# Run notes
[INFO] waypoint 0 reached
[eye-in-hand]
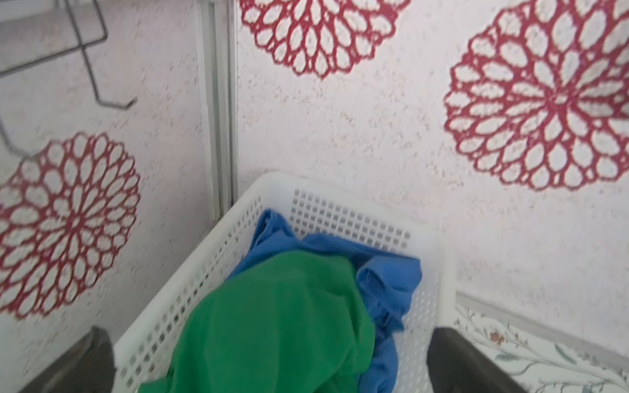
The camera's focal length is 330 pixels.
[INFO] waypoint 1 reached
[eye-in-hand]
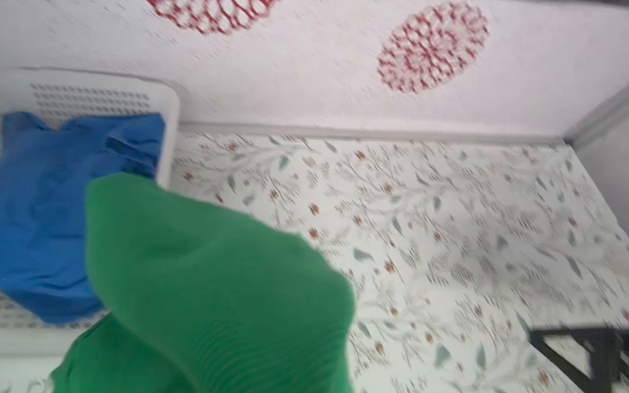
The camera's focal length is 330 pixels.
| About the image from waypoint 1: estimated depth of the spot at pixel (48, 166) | 41.0 cm |
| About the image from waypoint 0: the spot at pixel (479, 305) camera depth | 49.8 cm |
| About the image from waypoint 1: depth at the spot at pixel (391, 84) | 59.8 cm |
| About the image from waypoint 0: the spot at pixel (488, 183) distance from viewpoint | 42.5 cm |
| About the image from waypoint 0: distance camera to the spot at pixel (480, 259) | 49.3 cm |
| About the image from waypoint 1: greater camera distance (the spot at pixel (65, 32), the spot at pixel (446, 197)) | The spot at pixel (446, 197) |
